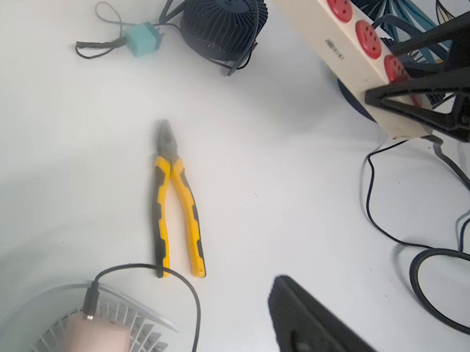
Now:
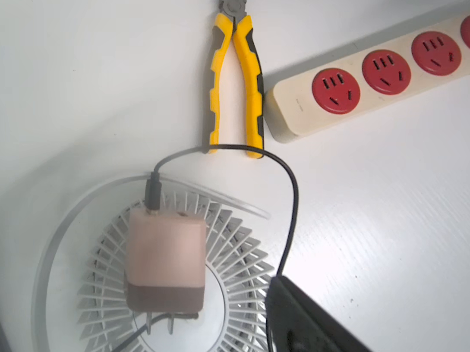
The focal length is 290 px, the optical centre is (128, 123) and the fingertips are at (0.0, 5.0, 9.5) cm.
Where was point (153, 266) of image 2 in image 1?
out of view
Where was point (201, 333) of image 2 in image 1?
out of view
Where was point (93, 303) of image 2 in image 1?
out of view
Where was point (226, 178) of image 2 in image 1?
[151, 293]
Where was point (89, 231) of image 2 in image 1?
[24, 339]
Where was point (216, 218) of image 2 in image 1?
[139, 331]
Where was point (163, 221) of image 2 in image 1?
[96, 327]
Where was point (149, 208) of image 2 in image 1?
[86, 314]
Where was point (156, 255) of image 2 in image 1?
out of view
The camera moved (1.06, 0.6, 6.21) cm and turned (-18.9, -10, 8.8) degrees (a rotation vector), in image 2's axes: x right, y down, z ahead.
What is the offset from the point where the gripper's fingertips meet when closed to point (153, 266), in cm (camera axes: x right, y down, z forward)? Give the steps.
Match in image 1: out of view, so can't triangulate
Depth ≈ 14.9 cm
Right of the camera ≈ 1.3 cm
Down from the camera ≈ 6.9 cm
From the fingertips = (right, down, depth) − fingertips = (1.3, 6.9, 14.9) − (0.0, 5.0, 9.5) = (1.3, 1.9, 5.4) cm
Between the fingers? no
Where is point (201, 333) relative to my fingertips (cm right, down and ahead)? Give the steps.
Match in image 1: out of view, so can't triangulate
Depth ≈ 16.7 cm
Right of the camera ≈ 4.2 cm
Down from the camera ≈ 11.3 cm
From the fingertips = (right, down, depth) − fingertips = (4.2, 11.3, 16.7) − (0.0, 5.0, 9.5) = (4.2, 6.3, 7.2) cm
Between the fingers? no
